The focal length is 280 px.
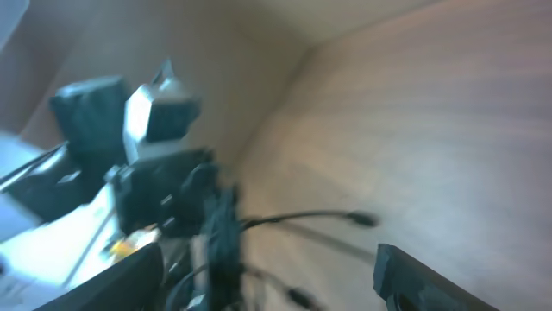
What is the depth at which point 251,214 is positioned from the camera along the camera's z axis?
2.215 feet

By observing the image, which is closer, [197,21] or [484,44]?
[484,44]

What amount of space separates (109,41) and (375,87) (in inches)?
30.52

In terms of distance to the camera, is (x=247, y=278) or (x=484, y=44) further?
(x=247, y=278)

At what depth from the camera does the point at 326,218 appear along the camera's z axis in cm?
44.8

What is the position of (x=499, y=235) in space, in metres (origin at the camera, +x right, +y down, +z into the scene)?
(0.203, 0.072, 0.248)

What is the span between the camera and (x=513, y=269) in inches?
9.01

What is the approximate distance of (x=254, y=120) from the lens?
983 mm

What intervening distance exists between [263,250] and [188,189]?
0.37m

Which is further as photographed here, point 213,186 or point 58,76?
point 58,76

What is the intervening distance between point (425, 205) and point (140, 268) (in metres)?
0.33

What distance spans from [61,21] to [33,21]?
6.9 centimetres

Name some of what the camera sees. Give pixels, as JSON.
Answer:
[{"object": "cables", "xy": [226, 233]}]

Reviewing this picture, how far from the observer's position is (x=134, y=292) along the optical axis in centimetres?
7.5

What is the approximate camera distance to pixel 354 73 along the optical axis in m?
0.62

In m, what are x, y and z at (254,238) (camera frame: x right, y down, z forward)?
(-0.042, 0.182, 0.607)

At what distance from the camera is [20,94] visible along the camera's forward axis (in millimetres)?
802

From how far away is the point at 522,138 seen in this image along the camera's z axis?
0.28 metres
